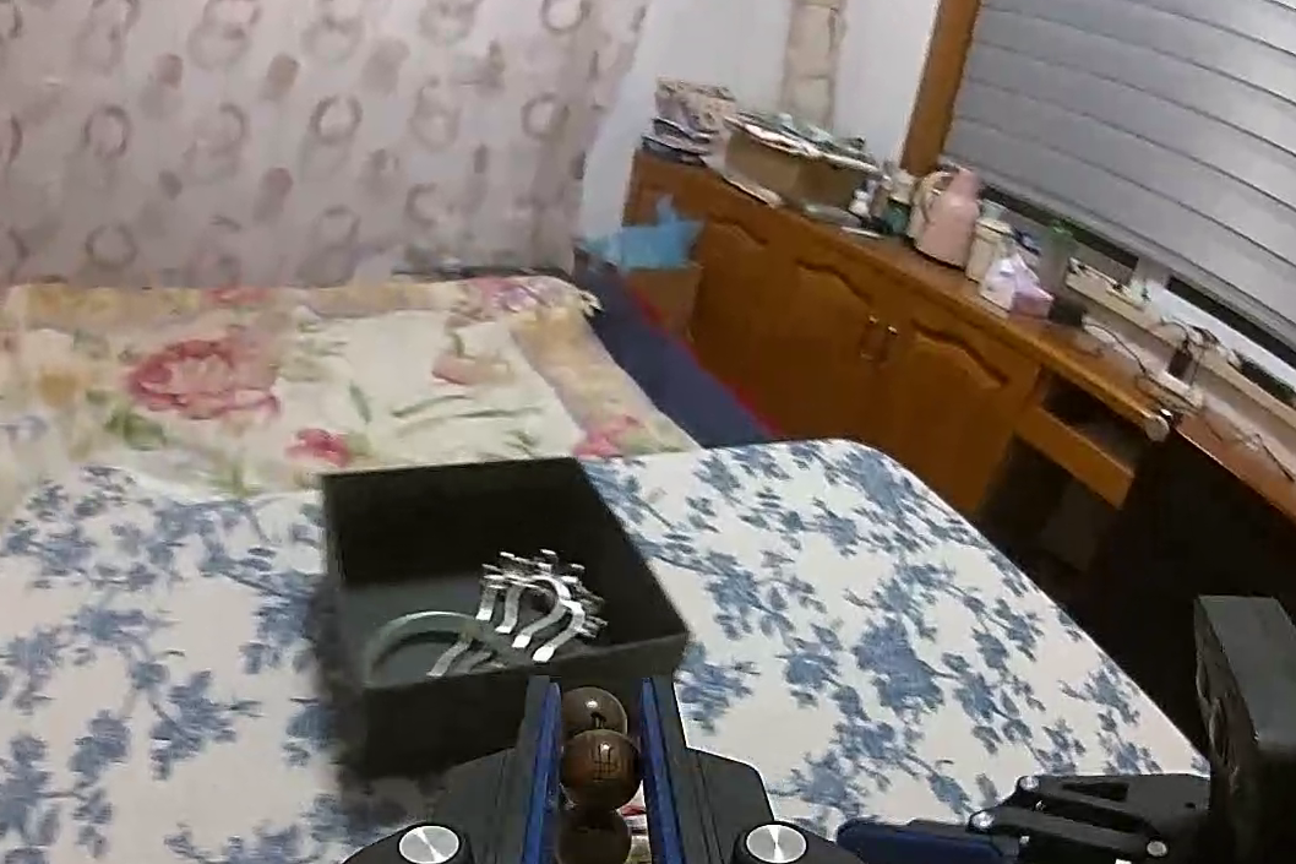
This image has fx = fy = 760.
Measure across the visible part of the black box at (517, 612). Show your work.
Physical size ≈ 13.7 cm
Endpoints: (328, 627), (669, 601)
Size in pixels = √((669 − 328)² + (627 − 601)²) = 342 px
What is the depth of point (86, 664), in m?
0.28
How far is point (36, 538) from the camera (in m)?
0.32
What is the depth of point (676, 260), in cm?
203.9
